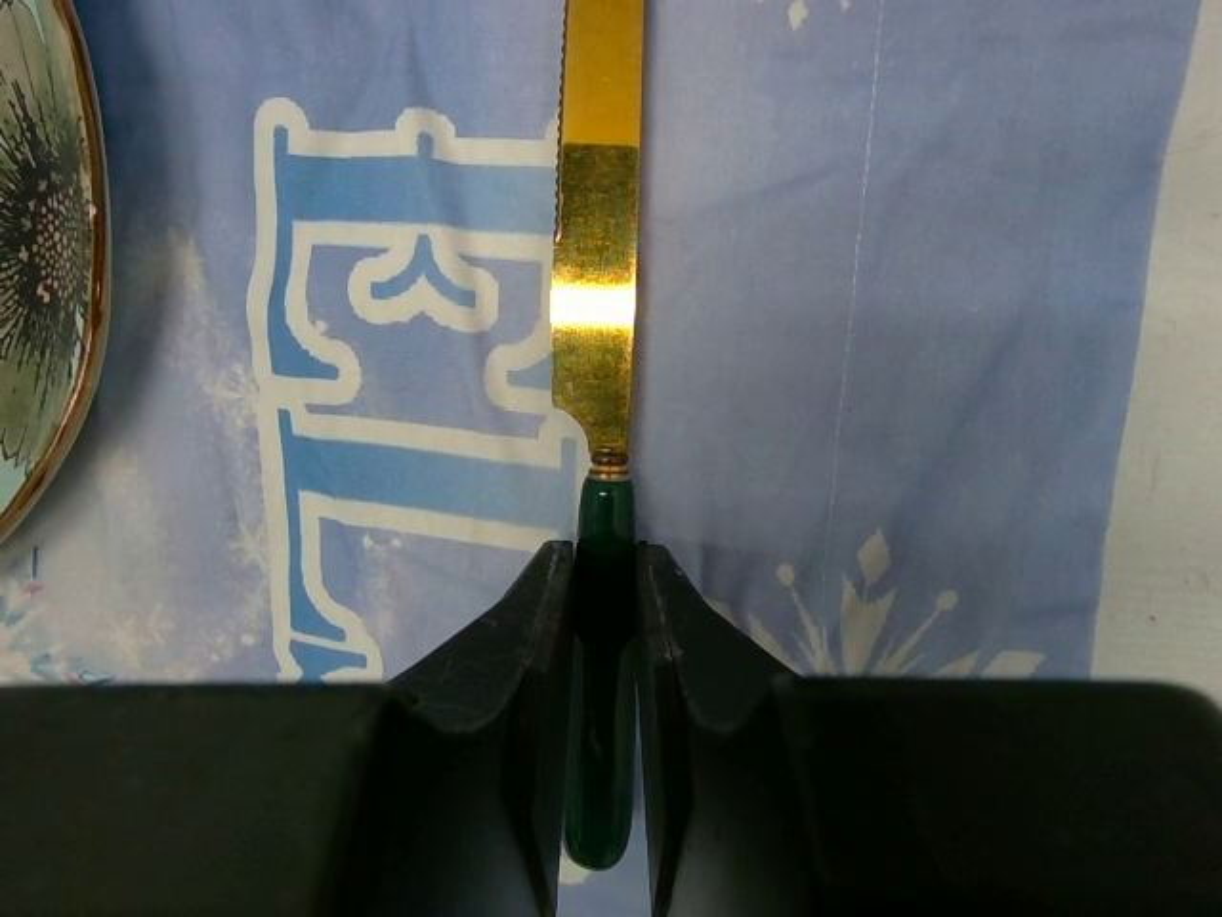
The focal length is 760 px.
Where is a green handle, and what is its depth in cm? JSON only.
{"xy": [600, 746], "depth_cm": 14.8}
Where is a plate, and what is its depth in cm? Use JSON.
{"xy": [52, 167], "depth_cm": 16.3}
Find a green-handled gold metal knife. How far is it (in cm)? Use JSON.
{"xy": [604, 29], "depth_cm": 13.6}
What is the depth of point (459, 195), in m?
0.151
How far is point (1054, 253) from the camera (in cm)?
13.3
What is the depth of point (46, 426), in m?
0.162
